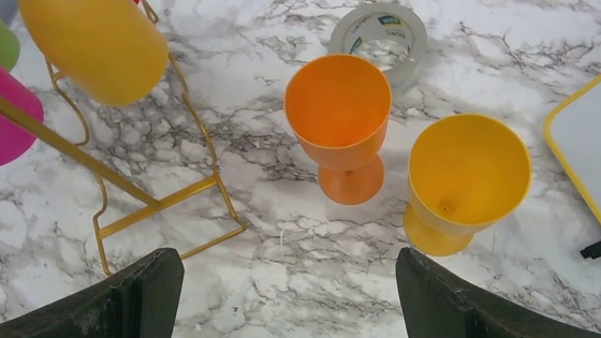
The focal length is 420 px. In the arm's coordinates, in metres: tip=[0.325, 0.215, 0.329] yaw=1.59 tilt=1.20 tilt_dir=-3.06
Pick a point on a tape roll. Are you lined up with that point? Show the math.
Tape roll: pixel (375, 21)
Where the gripper would land if lowered vertically: (350, 318)
Error right in the image ~ 0.049 m
Error up in the image ~ 0.334 m
Image right, in the arm's axes = (cos(yaw), sin(yaw)) = (cos(1.59), sin(1.59)) = (-0.019, 1.000)
Image up, in the arm's axes = (-sin(yaw), cos(yaw)) = (-1.000, -0.019)
Move = error right * image right + error up * image up = 0.049 * (-0.019, 1.000) + 0.334 * (-1.000, -0.019) = (-0.335, 0.043) m
Target = tip + move = (0.325, 0.215) + (-0.335, 0.043) = (-0.010, 0.258) m
Length of the move = sqrt((-0.335)**2 + 0.043**2) = 0.338 m
Lined up (within 0.02 m)? 0.338 >= 0.02, so no
